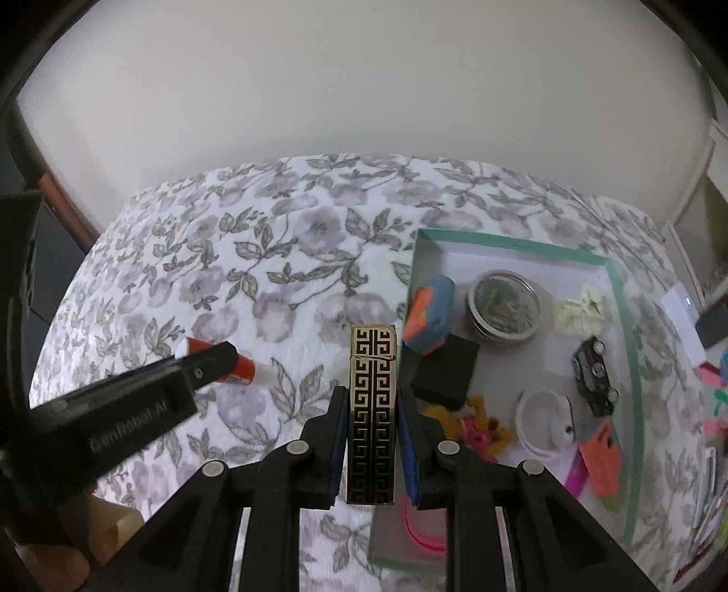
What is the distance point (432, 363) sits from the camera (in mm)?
200

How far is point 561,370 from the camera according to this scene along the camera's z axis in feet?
0.683

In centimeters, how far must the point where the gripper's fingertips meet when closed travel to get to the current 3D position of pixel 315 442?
4.8

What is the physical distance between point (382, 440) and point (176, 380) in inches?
3.26

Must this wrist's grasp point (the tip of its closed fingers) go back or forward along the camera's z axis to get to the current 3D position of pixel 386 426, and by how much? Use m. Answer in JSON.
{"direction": "back", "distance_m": 0.019}

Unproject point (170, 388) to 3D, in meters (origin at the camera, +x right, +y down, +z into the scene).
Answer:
(-0.067, 0.023, 0.075)

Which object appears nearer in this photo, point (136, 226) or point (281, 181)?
point (281, 181)

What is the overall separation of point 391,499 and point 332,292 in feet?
0.693

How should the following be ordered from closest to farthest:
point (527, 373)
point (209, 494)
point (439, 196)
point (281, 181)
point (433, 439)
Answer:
point (209, 494) < point (433, 439) < point (527, 373) < point (439, 196) < point (281, 181)

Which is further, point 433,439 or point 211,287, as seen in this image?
point 211,287

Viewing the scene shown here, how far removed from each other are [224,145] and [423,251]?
19.35 inches

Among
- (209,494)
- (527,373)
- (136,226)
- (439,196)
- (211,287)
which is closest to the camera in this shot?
(209,494)

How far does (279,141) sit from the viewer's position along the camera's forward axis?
0.425 metres

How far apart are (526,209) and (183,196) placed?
62.1 centimetres

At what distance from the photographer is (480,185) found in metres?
0.337

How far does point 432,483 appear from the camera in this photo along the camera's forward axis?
0.069 m

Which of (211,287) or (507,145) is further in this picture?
(507,145)

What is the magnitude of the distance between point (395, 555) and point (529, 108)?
54.8cm

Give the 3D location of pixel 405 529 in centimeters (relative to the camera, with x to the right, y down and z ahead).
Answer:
(2.7, 15.6, 16.6)

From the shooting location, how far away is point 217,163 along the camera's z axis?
0.480m

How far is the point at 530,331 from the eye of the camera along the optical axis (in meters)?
0.195

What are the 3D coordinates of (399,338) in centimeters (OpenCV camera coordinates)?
(2.7, 1.5, 24.7)

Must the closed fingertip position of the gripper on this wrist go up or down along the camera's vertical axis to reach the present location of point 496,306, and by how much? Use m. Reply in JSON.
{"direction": "up", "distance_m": 0.048}

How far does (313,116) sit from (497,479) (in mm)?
515

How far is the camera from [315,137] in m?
0.407

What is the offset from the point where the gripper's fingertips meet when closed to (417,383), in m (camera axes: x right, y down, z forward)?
(0.033, 0.007, 0.064)

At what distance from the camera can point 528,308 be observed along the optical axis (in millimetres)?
208
